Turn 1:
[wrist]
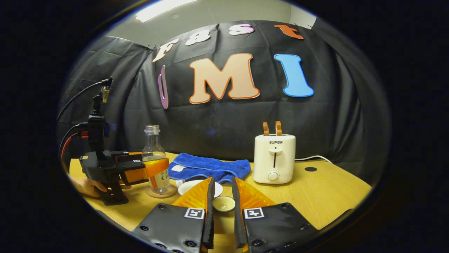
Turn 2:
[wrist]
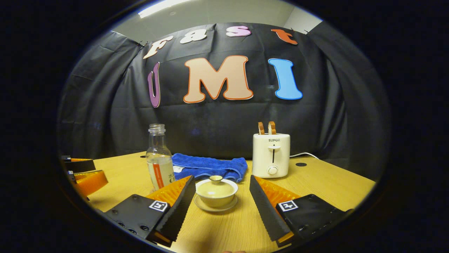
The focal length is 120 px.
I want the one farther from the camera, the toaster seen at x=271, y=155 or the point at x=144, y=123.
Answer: The point at x=144, y=123
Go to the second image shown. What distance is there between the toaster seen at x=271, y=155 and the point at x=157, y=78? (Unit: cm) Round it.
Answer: 69 centimetres
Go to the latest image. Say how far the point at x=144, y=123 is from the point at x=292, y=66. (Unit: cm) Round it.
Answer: 107 centimetres
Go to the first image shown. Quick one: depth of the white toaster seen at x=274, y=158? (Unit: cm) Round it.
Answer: 27 centimetres
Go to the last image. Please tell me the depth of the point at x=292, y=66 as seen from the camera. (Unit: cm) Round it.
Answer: 47 centimetres
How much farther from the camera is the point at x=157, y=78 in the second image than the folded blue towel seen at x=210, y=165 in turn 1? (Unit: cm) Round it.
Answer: 9 centimetres
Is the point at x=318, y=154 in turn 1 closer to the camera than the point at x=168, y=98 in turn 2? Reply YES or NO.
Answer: YES
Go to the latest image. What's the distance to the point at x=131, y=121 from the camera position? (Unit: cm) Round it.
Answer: 68 centimetres
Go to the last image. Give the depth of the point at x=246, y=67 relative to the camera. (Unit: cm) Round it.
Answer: 52 centimetres
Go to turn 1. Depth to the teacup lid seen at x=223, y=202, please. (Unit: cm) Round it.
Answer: 9 centimetres
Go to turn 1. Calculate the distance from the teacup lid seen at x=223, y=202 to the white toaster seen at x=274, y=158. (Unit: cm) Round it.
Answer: 23 centimetres
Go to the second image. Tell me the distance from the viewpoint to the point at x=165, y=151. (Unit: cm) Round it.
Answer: 22 centimetres
